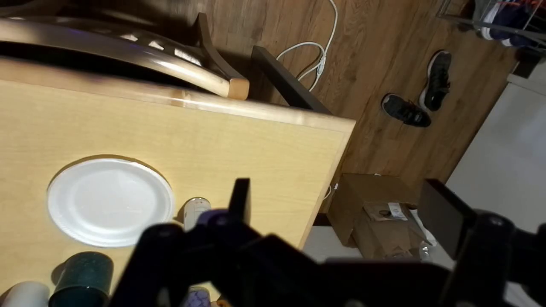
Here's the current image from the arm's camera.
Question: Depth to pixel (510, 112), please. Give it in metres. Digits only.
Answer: 1.804

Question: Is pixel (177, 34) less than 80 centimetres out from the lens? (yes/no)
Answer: no

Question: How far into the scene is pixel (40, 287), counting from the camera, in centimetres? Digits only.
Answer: 66.5

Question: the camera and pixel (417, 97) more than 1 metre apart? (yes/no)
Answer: yes

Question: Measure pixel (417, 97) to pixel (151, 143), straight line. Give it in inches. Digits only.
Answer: 60.6

